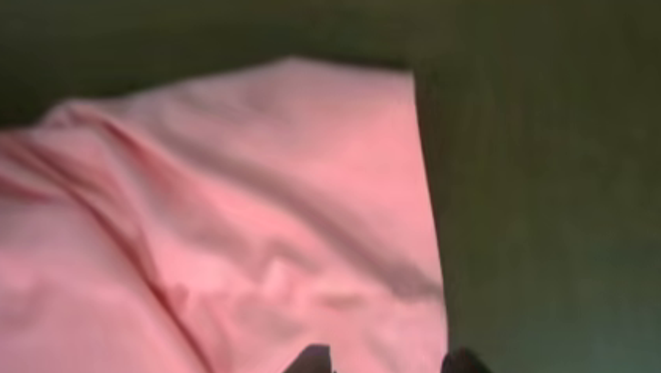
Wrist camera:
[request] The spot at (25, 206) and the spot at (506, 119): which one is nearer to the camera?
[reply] the spot at (506, 119)
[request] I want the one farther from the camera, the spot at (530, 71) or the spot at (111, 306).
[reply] the spot at (111, 306)
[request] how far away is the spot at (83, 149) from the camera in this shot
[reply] ~0.264 m
